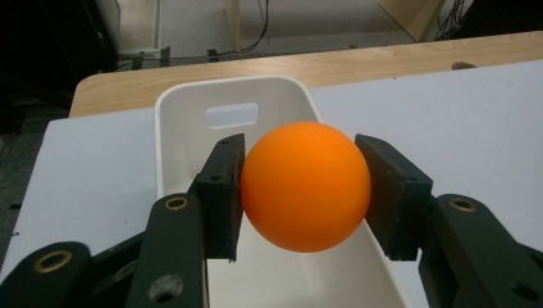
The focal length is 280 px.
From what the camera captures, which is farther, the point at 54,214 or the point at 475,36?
the point at 475,36

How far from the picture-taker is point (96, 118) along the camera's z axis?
0.968ft

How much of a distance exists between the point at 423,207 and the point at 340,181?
2.3 centimetres

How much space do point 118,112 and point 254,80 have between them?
18.9cm

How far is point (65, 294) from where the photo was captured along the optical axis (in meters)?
0.049

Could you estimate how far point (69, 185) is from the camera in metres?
0.244

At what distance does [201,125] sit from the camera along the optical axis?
0.214m

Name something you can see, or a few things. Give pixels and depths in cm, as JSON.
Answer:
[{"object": "orange ball", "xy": [306, 186], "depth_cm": 7.8}]

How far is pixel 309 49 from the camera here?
160.5cm

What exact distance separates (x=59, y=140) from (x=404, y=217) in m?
0.319

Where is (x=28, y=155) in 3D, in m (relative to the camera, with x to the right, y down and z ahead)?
(-0.967, 0.011, 1.101)

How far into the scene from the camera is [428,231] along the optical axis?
0.073 m

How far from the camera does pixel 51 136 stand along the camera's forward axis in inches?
10.93

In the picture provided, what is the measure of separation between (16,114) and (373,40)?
186.7cm

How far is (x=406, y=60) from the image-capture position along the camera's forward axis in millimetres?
431

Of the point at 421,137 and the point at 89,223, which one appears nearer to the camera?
the point at 89,223

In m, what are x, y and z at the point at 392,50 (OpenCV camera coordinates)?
(0.198, -0.166, 0.446)
